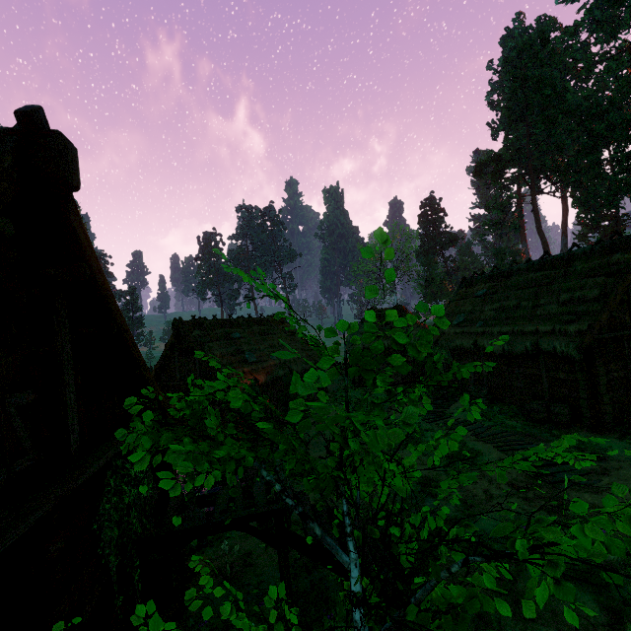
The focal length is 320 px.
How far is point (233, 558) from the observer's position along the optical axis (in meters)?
7.12

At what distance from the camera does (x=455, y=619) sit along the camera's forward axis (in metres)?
5.29

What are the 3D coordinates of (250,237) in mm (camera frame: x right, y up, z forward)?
(-16055, 19487, 78438)

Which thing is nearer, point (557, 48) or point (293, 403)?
point (293, 403)

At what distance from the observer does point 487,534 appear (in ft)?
24.4

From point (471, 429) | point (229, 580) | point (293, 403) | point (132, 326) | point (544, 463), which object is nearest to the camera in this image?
point (293, 403)

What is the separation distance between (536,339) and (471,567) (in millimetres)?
11472

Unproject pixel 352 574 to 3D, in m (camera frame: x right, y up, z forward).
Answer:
(0.30, -2.09, 2.55)

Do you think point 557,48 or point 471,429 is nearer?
point 471,429

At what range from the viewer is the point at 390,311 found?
2.13 m

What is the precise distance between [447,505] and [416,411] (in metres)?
9.51

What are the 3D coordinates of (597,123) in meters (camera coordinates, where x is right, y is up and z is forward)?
(30.41, 20.65, 33.97)

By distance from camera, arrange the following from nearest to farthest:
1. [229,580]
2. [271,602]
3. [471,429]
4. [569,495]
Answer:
[271,602] → [229,580] → [569,495] → [471,429]

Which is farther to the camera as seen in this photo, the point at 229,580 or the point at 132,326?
the point at 132,326

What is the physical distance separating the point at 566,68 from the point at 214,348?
217ft

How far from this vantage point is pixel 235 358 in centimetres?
2142

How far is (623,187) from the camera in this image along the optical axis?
33531mm

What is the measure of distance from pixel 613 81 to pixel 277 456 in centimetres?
5968

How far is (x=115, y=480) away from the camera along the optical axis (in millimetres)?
5000

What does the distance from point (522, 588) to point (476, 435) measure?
826cm

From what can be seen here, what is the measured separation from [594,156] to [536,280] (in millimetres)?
28191

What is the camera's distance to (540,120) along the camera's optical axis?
36875 mm

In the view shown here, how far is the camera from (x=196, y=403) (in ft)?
11.0
